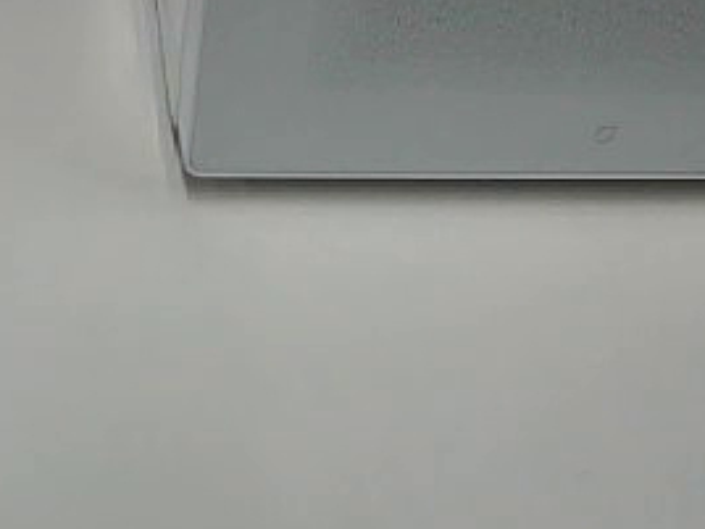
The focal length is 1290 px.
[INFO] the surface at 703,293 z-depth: 50.3cm
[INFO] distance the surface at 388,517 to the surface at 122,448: 8.4cm
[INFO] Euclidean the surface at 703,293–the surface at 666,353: 3.9cm
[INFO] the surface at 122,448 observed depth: 39.5cm
